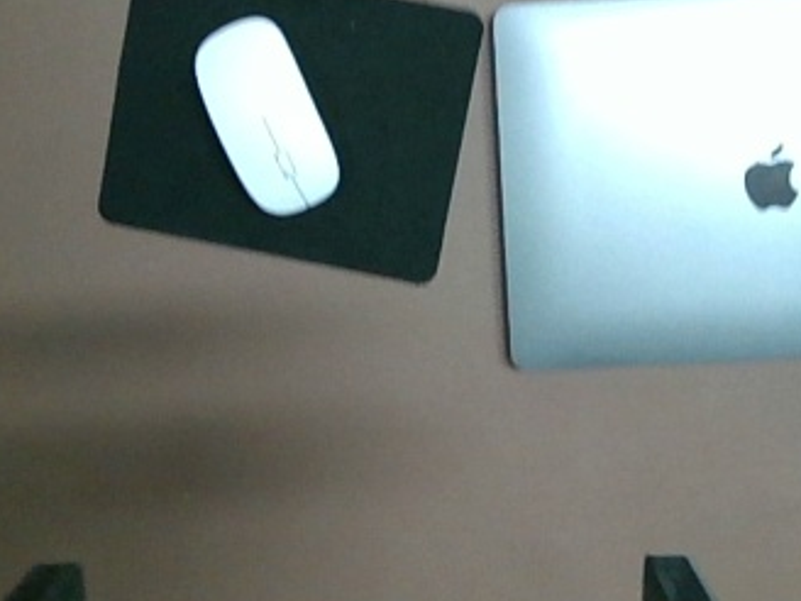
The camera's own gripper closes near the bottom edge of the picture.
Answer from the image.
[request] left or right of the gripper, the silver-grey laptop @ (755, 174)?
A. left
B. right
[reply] B. right
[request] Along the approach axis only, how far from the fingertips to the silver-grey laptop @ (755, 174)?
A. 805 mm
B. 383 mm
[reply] B. 383 mm
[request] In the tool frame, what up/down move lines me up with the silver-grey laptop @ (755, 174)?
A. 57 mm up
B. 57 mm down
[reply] A. 57 mm up
